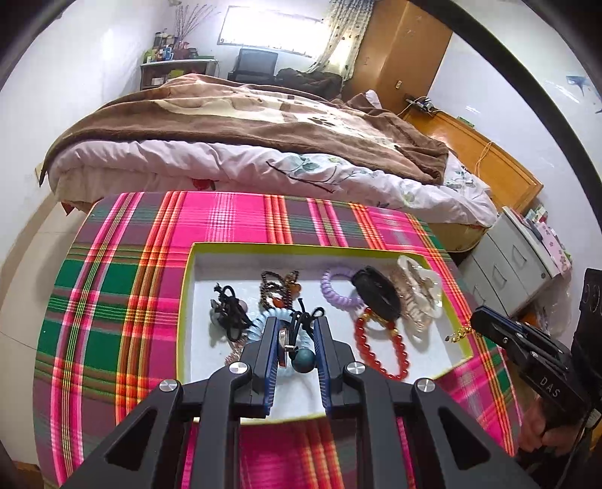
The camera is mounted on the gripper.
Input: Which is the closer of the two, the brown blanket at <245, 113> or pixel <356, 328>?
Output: Pixel <356, 328>.
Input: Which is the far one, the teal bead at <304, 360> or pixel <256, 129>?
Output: Pixel <256, 129>.
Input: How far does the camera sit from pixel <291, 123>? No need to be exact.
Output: 748 mm.
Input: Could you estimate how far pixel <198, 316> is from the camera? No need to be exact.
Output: 183 mm.
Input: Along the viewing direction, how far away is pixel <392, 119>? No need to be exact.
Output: 1364 mm.
